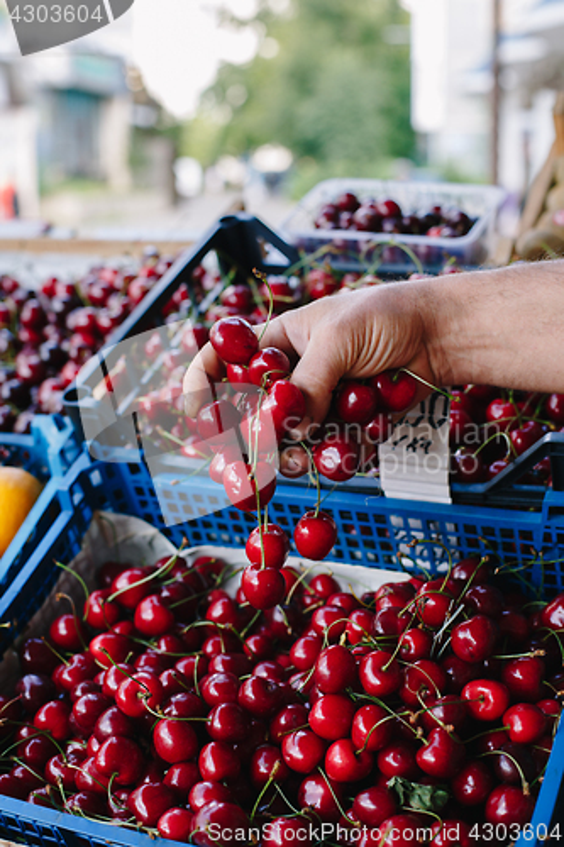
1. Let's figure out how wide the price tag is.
4.2cm wide.
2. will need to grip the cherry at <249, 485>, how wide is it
Something like 2.5cm.
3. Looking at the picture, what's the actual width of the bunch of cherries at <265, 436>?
About 8.8cm.
